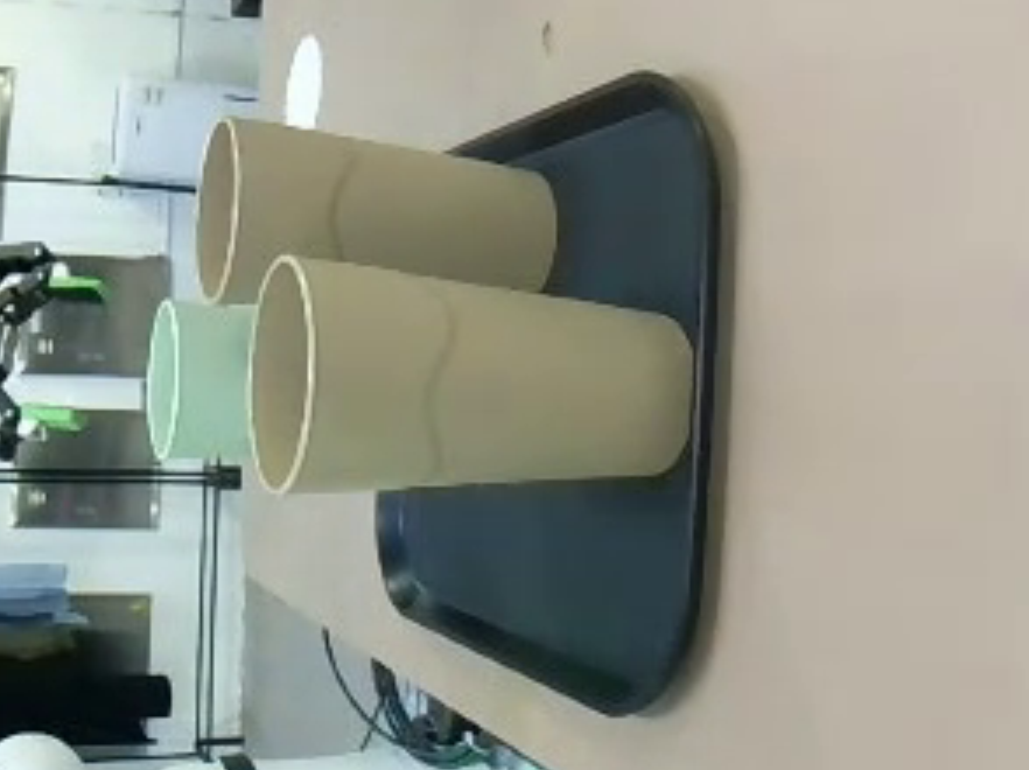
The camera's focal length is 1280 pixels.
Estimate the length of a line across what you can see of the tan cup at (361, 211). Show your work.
Actual size ≈ 17.0 cm
Edges: (197, 211), (554, 211)
Size in the image = 554 - 197 = 357 px
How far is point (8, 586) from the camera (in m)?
4.101
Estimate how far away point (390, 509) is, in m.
0.775
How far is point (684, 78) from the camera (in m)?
0.480
